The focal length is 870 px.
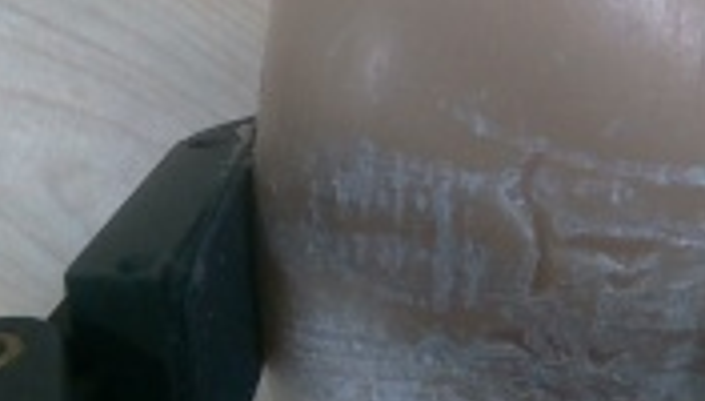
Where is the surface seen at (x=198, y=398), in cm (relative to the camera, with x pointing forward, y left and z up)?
(7.3, 1.2, -1.6)

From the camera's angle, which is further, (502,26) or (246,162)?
(246,162)

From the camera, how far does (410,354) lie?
0.077 meters

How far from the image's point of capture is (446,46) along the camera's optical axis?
66 mm

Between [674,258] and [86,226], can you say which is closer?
[674,258]

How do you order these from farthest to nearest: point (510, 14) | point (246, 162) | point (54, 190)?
point (54, 190) > point (246, 162) > point (510, 14)

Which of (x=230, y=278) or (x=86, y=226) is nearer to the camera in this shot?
(x=230, y=278)

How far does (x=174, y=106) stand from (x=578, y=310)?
76 mm

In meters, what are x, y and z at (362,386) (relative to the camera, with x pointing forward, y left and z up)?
(0.080, -0.001, -0.017)

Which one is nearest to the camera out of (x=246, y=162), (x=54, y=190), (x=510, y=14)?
(x=510, y=14)

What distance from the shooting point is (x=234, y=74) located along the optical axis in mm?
127

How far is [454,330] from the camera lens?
75 millimetres

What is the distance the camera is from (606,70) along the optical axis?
6.4cm

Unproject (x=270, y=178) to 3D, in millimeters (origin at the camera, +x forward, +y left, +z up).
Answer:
(81, 7, 2)

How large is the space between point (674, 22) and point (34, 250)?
10.9 centimetres

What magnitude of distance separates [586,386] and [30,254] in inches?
3.79

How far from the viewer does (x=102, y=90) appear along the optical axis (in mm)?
130

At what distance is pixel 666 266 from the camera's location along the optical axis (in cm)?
7.1

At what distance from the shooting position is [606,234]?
7.0cm

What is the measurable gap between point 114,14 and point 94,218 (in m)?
0.032

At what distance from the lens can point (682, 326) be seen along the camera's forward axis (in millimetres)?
73
